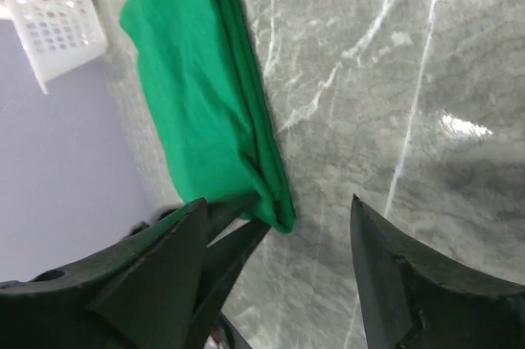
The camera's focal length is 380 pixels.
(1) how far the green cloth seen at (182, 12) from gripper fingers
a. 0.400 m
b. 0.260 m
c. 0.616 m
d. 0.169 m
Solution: d
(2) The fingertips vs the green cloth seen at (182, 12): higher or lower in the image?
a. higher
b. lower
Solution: b
